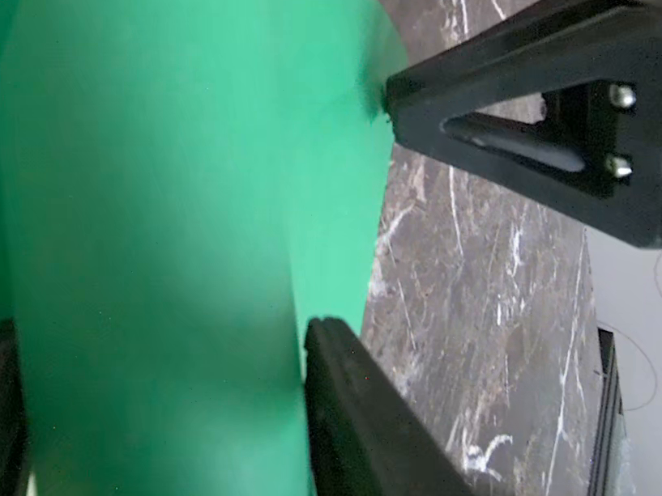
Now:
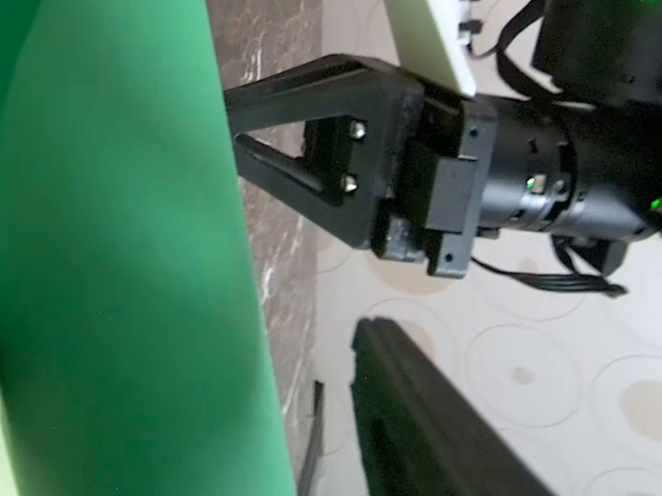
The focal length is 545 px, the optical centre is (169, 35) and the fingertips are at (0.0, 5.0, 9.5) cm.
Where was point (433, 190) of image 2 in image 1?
out of view
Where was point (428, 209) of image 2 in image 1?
out of view
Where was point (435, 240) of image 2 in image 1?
out of view
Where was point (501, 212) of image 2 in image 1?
out of view
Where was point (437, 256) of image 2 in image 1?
out of view
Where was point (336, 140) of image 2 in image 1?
[591, 108]
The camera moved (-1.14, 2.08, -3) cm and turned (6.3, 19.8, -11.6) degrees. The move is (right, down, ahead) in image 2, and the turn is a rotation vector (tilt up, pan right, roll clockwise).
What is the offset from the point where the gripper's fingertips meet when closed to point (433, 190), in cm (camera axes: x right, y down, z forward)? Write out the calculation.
Same point in image 1: out of view, so can't triangulate
Depth by eye ≈ 19.4 cm
Right of the camera ≈ 9.4 cm
Down from the camera ≈ 5.2 cm
From the fingertips = (right, down, depth) - fingertips = (9.4, 5.2, 19.4) - (0.0, 5.0, 9.5) = (9.4, 0.2, 9.9) cm
Between the fingers? no
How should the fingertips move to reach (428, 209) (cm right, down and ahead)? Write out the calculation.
Same point in image 1: out of view, so can't triangulate
Depth by eye ≈ 19.6 cm
Right of the camera ≈ 9.3 cm
Down from the camera ≈ 5.9 cm
From the fingertips = (right, down, depth) - fingertips = (9.3, 5.9, 19.6) - (0.0, 5.0, 9.5) = (9.3, 0.9, 10.1) cm
Between the fingers? no
